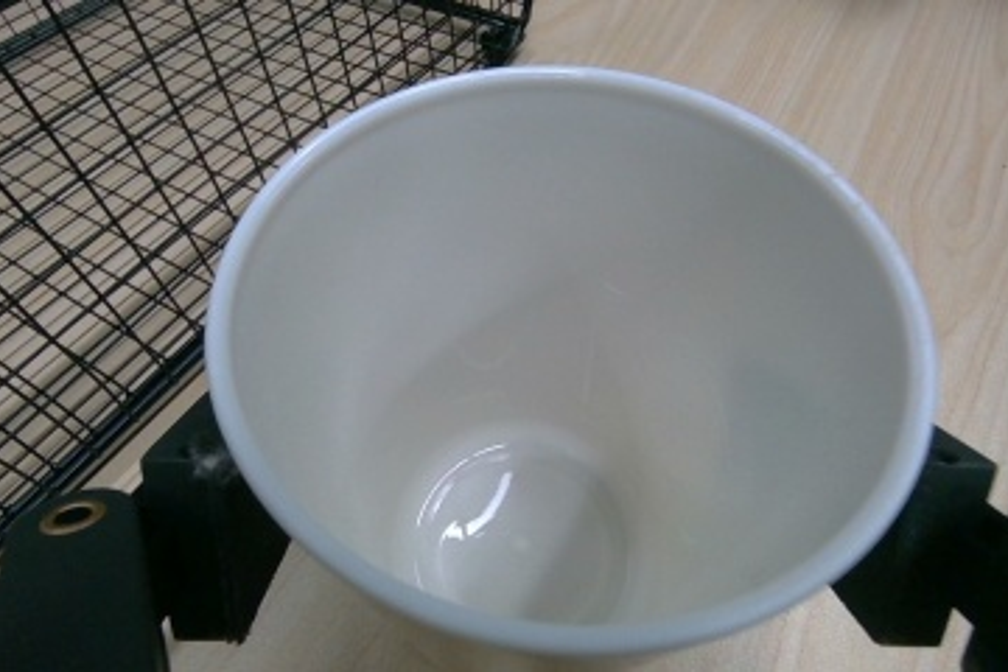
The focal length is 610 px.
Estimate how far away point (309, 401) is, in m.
0.07
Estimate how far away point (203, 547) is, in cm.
6.7
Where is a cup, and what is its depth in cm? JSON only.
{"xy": [569, 365], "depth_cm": 11.2}
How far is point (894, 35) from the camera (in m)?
0.27
